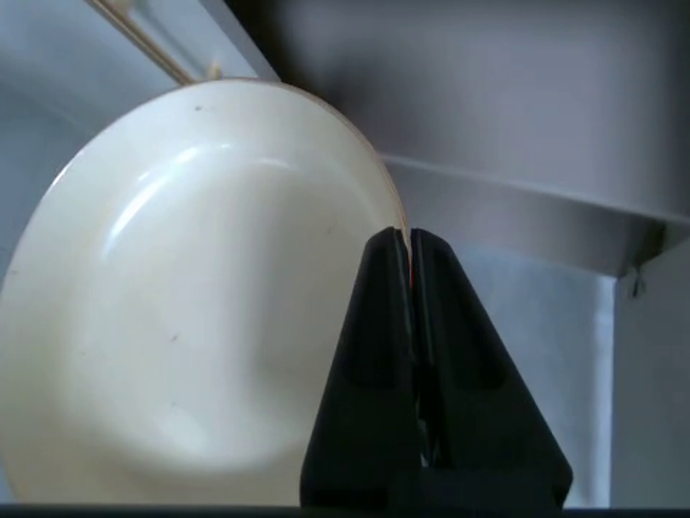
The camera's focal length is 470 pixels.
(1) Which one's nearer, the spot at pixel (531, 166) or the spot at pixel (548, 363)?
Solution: the spot at pixel (531, 166)
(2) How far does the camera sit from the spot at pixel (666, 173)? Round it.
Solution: It's roughly 42 cm from the lens.
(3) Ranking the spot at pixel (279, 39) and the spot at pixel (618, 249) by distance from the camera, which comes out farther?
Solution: The spot at pixel (618, 249) is deeper.
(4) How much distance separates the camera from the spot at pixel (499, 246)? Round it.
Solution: The depth is 75 cm.
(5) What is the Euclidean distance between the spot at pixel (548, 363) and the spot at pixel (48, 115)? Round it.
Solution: approx 85 cm
